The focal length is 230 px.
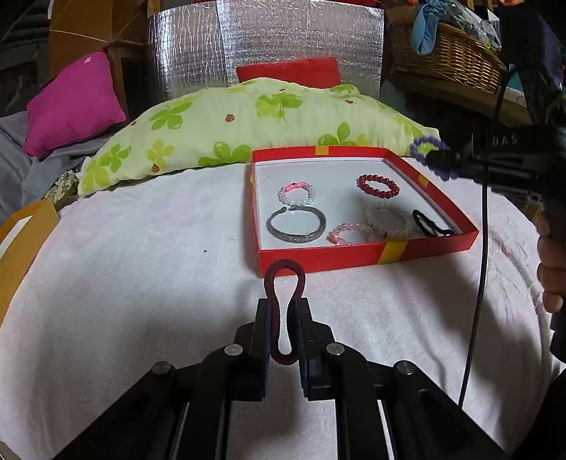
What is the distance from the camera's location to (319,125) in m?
0.42

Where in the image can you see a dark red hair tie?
(283, 284)

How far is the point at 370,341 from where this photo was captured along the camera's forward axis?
0.498ft

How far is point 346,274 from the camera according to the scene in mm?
206

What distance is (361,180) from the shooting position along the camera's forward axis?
1.087 feet

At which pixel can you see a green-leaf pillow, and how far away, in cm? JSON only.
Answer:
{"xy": [249, 125], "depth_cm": 40.6}

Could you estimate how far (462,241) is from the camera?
8.36 inches

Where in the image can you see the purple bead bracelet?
(425, 140)

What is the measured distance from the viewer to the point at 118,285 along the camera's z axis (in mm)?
192

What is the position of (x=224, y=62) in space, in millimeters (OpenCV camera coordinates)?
(-239, -713, 773)

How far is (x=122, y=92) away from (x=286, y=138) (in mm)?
737

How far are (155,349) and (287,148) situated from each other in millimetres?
366

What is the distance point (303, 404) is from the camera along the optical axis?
0.390ft

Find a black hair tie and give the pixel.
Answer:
(429, 225)

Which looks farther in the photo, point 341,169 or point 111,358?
point 341,169

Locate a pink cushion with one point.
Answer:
(71, 103)

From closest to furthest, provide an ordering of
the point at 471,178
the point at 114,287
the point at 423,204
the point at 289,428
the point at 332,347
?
the point at 332,347, the point at 289,428, the point at 471,178, the point at 114,287, the point at 423,204

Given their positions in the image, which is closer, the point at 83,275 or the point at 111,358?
the point at 111,358

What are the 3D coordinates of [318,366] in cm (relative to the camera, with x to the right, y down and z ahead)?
(1.2, 4.6, 6.8)

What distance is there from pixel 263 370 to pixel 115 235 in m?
0.30

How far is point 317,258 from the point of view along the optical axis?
0.642ft

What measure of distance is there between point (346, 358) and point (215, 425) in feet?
0.15

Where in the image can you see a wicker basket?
(446,58)
